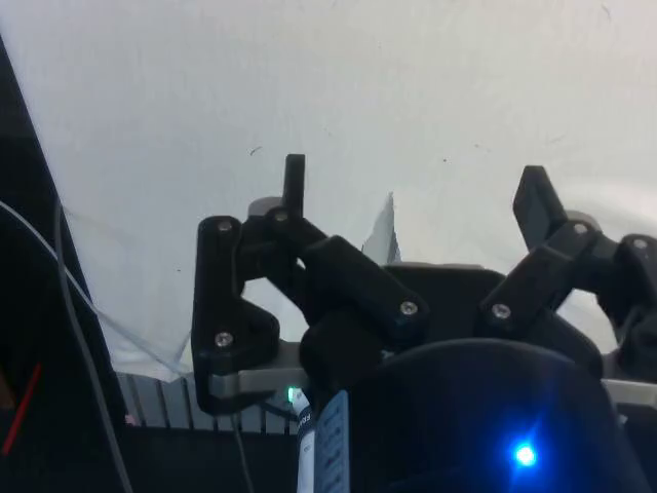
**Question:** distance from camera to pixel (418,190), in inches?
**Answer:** 26.6 in

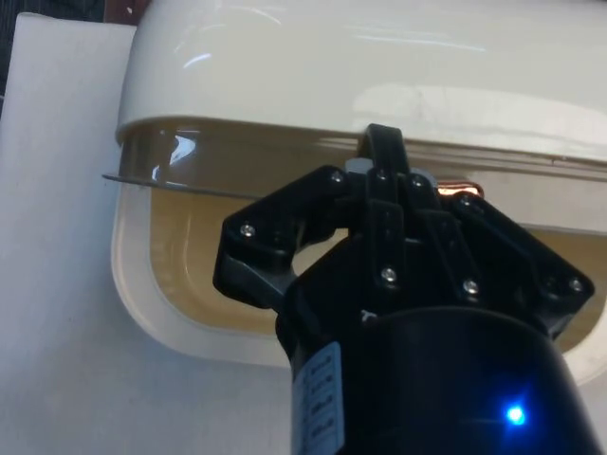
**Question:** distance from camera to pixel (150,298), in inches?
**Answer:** 15.8 in

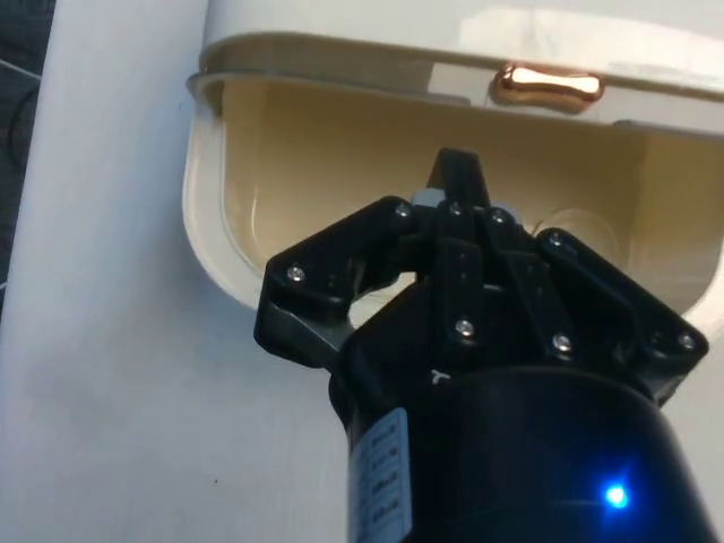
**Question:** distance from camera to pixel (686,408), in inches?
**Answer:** 21.9 in

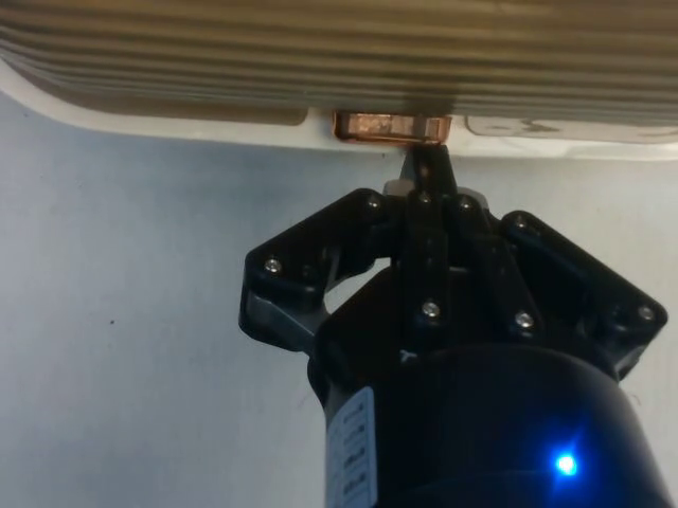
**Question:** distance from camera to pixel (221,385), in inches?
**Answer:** 17.5 in

